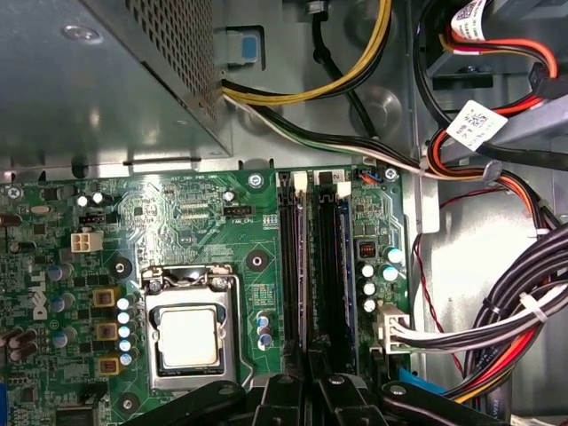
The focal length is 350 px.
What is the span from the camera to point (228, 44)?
202 millimetres

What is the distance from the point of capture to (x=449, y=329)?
20.6 cm

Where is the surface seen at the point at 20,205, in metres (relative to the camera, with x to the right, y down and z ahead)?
(-0.146, -0.007, 0.193)

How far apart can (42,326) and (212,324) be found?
97 millimetres

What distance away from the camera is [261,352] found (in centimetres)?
19.2

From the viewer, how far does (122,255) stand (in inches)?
7.58

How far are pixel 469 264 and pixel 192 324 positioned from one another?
0.532 ft

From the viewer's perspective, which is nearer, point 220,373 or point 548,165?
point 548,165

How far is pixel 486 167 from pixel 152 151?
15.7 cm

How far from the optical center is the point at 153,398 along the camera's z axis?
193 mm

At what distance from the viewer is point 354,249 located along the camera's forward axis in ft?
0.61

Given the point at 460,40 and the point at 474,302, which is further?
the point at 474,302

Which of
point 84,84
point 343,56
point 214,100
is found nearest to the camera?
point 84,84

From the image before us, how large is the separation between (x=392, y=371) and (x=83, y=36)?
183mm

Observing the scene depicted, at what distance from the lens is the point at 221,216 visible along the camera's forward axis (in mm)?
192

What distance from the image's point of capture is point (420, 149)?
7.74 inches

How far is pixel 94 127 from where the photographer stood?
125 mm

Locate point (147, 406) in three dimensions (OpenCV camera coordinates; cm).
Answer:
(-7.5, 10.4, 19.3)

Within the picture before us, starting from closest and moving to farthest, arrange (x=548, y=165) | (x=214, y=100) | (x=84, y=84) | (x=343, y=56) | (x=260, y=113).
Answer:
(x=84, y=84) < (x=548, y=165) < (x=214, y=100) < (x=260, y=113) < (x=343, y=56)

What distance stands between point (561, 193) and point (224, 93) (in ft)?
0.53

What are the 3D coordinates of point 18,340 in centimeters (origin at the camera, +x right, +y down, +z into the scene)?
(-14.4, 6.7, 18.9)

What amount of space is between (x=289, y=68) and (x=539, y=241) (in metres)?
0.15

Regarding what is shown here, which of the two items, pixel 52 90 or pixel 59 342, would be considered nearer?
pixel 52 90
